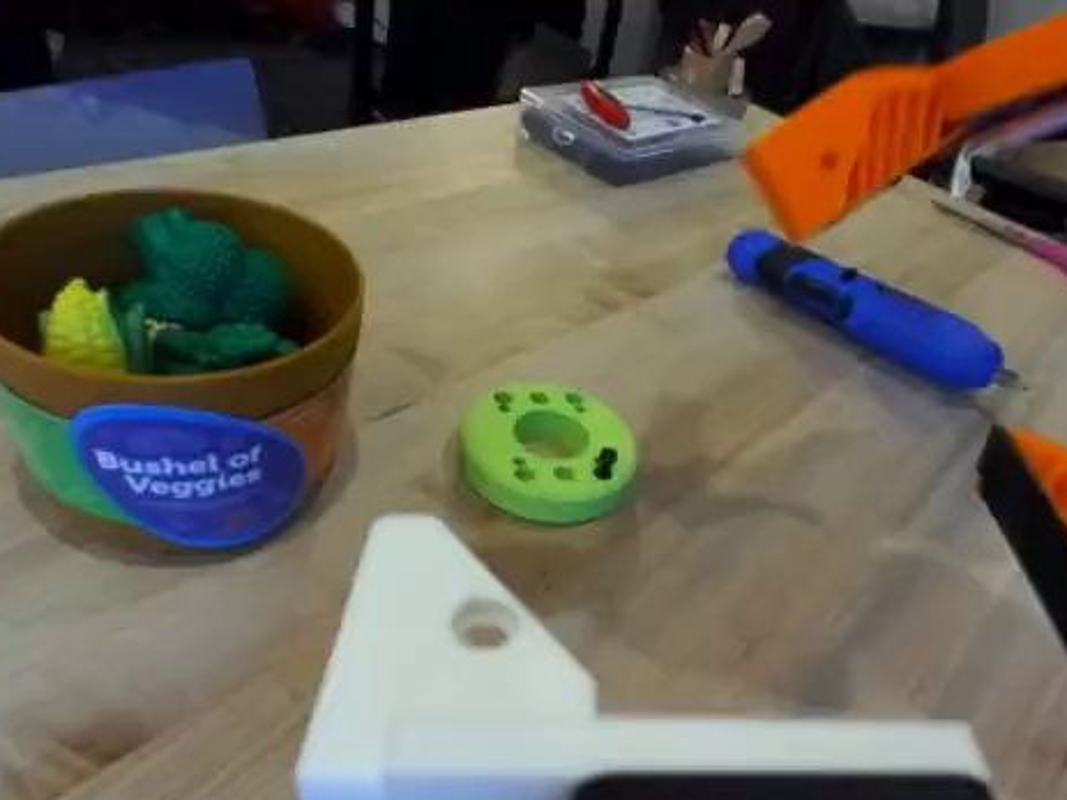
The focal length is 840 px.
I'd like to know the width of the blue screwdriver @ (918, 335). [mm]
Maybe 44mm.
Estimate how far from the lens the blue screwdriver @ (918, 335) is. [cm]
The blue screwdriver @ (918, 335) sits about 56.5cm away.
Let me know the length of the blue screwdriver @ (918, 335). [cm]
Maybe 23.0cm.
